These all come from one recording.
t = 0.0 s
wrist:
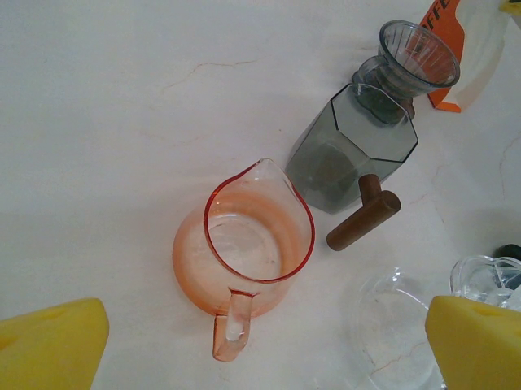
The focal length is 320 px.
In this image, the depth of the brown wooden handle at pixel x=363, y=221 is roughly 251 mm.
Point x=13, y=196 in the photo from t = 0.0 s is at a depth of 250 mm.
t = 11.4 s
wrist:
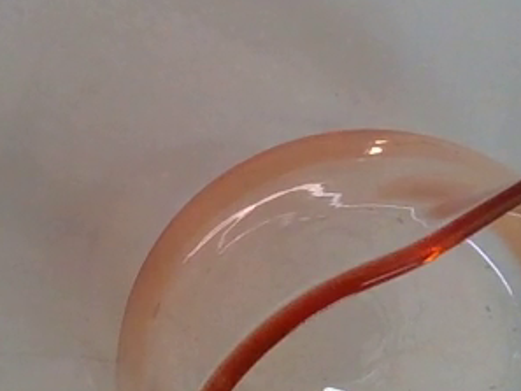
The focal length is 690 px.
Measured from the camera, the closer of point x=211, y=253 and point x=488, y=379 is point x=211, y=253.
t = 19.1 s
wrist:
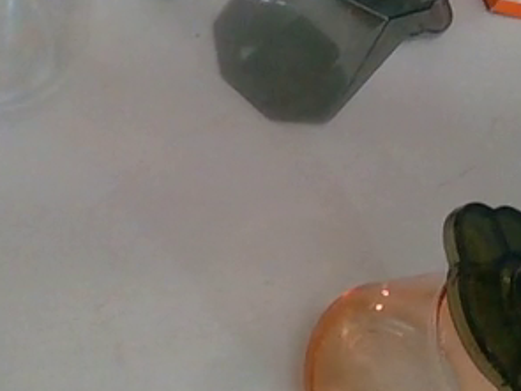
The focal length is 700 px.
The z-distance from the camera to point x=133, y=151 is 344 mm.
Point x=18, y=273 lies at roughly 294 mm from the camera.
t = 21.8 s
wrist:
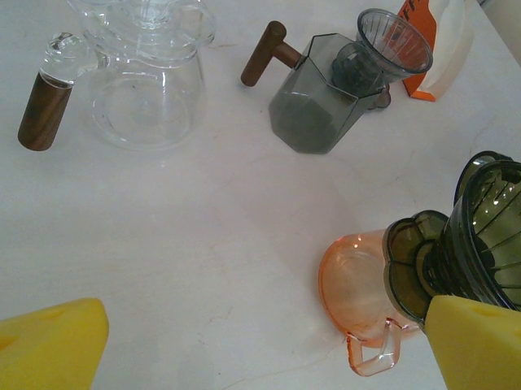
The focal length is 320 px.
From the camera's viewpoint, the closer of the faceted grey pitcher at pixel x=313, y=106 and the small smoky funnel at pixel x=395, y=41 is the faceted grey pitcher.
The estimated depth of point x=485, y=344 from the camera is 70 mm.
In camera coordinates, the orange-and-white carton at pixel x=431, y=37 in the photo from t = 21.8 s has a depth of 430 mm.
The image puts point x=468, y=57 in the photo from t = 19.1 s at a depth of 495 mm.
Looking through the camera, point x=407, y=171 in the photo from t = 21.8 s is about 406 mm away.
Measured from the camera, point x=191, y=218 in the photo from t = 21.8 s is 284 mm away.
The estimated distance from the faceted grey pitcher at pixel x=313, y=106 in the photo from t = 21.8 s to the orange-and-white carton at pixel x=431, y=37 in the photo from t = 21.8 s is 254 mm.
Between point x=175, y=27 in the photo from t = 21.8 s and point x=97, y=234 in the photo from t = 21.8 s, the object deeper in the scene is point x=97, y=234 in the photo from t = 21.8 s.
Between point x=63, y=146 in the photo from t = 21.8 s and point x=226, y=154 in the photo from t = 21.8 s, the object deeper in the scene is point x=226, y=154 in the photo from t = 21.8 s.
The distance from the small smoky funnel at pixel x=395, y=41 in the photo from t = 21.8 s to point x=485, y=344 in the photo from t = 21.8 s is 435 mm.
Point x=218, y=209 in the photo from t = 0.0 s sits 292 mm from the camera.
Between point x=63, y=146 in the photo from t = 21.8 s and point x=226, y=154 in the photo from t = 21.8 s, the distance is 145 mm.
